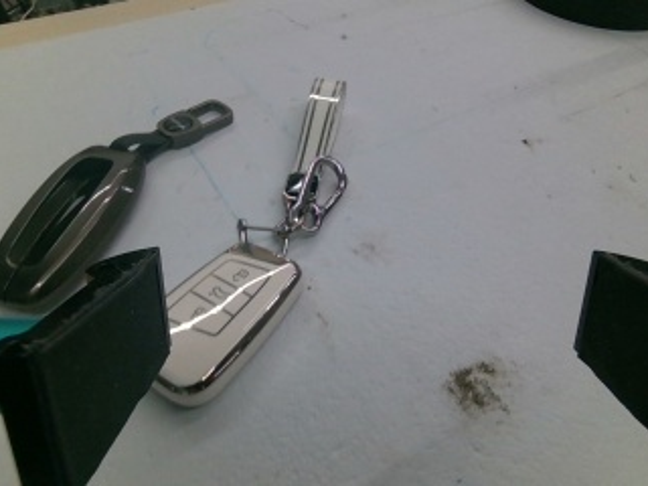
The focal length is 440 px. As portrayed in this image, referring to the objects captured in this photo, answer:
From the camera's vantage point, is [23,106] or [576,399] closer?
[576,399]

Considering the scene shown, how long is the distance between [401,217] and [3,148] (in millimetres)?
213

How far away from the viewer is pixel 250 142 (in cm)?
24.5

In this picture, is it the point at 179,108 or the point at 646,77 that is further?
the point at 646,77

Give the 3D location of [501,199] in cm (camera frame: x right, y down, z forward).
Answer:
(9.1, -2.2, 22.5)

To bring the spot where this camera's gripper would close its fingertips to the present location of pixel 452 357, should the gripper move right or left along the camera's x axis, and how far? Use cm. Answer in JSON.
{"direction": "right", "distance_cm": 3.9}

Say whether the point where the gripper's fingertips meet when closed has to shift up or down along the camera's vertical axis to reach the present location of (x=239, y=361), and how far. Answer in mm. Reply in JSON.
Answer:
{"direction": "down", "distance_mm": 34}

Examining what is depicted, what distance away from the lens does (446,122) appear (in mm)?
264

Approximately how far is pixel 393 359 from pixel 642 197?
0.170 m

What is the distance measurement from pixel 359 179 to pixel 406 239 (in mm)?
45

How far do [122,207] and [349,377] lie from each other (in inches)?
4.85

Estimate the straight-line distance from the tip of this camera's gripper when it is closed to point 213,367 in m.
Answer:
0.069

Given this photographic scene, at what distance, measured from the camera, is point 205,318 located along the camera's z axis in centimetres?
15.9

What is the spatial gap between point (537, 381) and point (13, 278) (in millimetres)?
204

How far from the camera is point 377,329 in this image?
0.177 metres

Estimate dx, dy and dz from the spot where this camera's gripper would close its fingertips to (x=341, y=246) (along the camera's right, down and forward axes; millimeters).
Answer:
(-3, -6, 89)

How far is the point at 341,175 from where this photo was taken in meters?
0.223

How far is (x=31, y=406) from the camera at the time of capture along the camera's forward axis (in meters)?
0.057

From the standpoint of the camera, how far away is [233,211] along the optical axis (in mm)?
213

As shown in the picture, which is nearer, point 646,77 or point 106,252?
point 106,252

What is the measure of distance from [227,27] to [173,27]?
40 mm

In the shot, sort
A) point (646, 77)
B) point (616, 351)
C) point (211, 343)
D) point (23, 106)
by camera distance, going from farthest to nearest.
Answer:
point (646, 77) → point (23, 106) → point (211, 343) → point (616, 351)

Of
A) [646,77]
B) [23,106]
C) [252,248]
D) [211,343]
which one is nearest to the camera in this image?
[211,343]

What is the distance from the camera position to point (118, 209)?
0.194 meters

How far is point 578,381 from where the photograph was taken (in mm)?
167

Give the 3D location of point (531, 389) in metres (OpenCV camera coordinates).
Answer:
(0.078, 0.055, 0.164)

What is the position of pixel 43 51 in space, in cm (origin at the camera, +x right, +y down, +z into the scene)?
(-18.9, -12.9, 29.6)
